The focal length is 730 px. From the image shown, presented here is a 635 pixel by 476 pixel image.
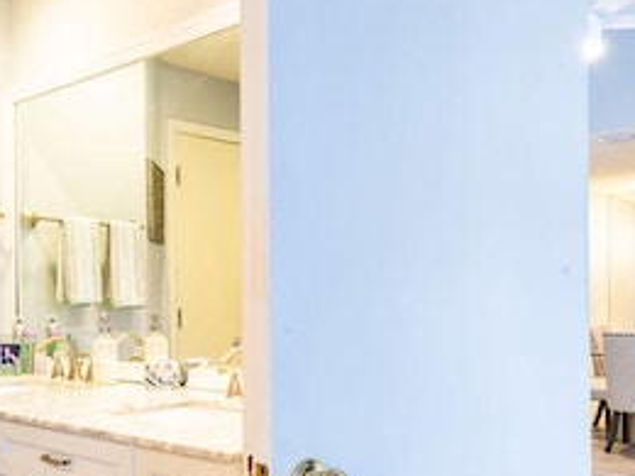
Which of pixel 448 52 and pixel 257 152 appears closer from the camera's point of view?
pixel 257 152

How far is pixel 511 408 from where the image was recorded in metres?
1.14

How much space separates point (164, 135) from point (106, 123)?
338 mm

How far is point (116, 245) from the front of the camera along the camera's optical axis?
106 inches

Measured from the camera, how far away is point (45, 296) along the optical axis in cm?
296

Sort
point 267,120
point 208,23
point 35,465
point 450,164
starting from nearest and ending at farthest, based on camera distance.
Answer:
point 267,120, point 450,164, point 35,465, point 208,23

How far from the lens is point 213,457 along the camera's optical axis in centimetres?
129

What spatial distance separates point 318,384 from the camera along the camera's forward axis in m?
0.89

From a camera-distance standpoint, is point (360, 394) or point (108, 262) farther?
point (108, 262)

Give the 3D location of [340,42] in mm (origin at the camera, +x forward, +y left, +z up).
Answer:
(971, -33, 249)

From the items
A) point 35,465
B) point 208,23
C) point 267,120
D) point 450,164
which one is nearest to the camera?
point 267,120

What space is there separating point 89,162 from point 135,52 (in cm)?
49

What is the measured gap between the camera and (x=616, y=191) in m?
7.72

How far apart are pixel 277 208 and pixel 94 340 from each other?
202 cm

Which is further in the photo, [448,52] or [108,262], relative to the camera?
[108,262]

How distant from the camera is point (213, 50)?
2343 millimetres

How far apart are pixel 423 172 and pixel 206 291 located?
1.47m

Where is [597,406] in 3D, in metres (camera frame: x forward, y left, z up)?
(6.65, -2.68, -1.62)

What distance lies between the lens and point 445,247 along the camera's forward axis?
106 centimetres

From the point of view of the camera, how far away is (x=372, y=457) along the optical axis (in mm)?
929

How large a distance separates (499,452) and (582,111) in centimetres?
66

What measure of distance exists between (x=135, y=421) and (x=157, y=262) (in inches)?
36.7

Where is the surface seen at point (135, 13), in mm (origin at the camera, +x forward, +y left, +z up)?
(2600, 608, 749)
